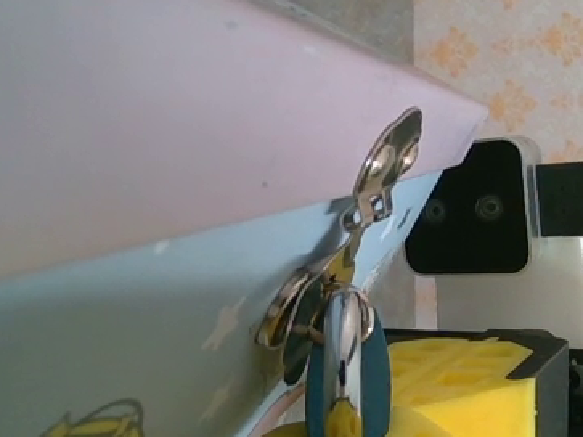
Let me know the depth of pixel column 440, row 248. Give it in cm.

19.8 centimetres or so.

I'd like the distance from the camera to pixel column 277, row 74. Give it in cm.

Maybe 6.9 centimetres.

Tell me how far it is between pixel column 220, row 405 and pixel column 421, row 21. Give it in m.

Best guess: 0.714 metres.

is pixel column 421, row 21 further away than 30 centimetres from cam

Yep

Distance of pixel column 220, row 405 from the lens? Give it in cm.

Its depth is about 9.1 centimetres.

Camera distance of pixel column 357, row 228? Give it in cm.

Around 10.2 centimetres.

